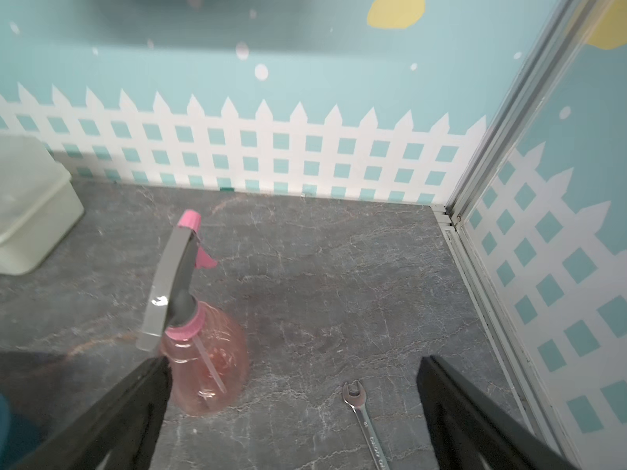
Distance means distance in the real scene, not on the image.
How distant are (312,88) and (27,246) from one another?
463mm

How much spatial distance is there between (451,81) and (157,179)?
0.56m

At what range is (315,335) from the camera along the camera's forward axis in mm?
338

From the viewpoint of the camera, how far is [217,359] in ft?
0.74

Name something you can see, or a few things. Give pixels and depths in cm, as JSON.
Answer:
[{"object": "wrench", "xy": [364, 423], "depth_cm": 28.1}, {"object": "pink spray bottle", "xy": [207, 358], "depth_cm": 21.6}]

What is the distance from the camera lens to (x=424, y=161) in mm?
499

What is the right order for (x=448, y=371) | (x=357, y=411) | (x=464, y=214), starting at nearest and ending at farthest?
(x=448, y=371)
(x=357, y=411)
(x=464, y=214)

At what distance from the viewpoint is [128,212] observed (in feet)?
1.45

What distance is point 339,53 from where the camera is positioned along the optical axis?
0.39 m

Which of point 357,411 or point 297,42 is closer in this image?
point 357,411

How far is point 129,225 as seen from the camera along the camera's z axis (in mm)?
424

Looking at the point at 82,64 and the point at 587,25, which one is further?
the point at 82,64

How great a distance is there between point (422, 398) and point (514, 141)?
1.568ft

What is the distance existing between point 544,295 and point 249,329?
0.40 m

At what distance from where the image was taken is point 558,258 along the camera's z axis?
0.36m

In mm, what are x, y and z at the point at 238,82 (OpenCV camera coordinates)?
(-121, -229, 408)

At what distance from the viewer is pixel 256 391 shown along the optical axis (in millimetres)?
290

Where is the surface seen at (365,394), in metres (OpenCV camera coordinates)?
(0.055, 0.162, 0.297)
